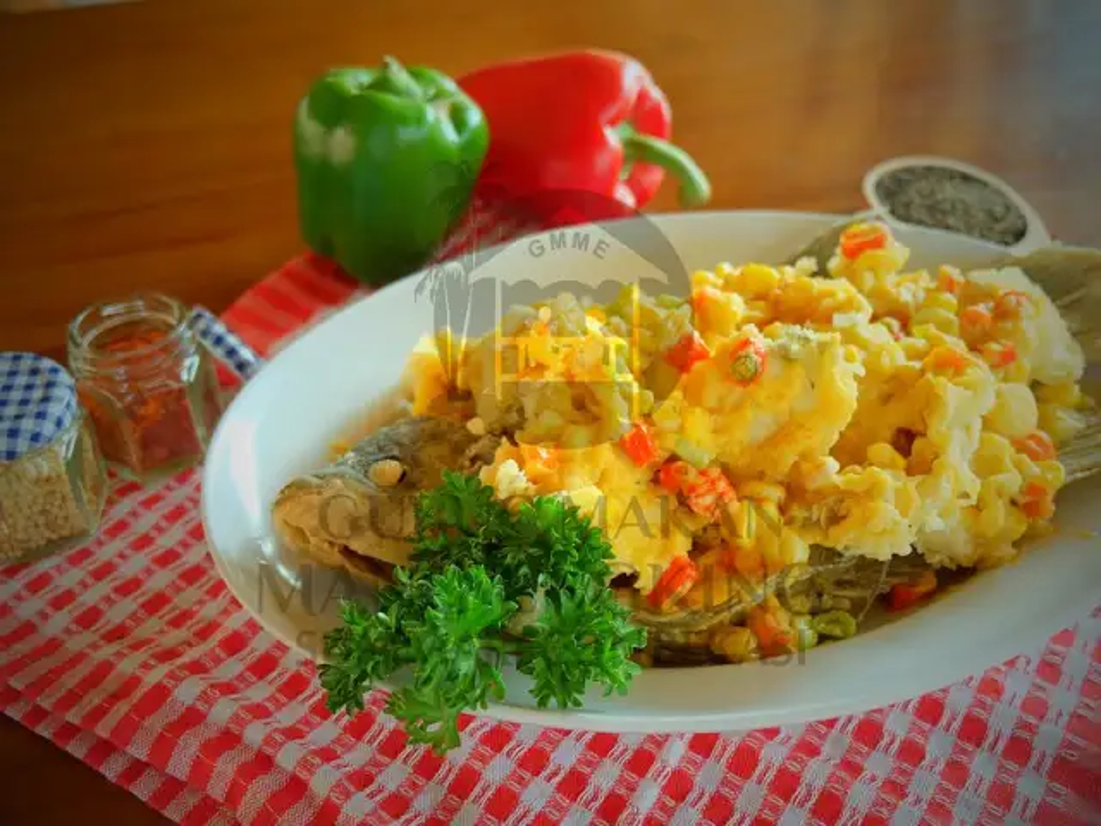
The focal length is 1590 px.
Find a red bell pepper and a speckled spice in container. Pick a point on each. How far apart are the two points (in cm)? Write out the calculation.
Red bell pepper: at (578, 135), depth: about 67.8 cm
Speckled spice in container: at (952, 203), depth: about 67.1 cm
Offset in the image plane: about 16.0 cm
Depth offset = 67.8 - 67.1 = 0.7 cm
Total distance = sqrt(offset in the image plane^2 + depth offset^2) = sqrt(16.0^2 + 0.7^2) = 16.0 cm
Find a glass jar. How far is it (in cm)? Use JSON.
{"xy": [145, 384], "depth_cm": 55.3}
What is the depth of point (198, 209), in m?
0.690
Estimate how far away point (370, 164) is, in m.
0.634
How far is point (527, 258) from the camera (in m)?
0.580
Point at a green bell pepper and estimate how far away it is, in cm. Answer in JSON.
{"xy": [384, 166], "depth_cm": 63.4}
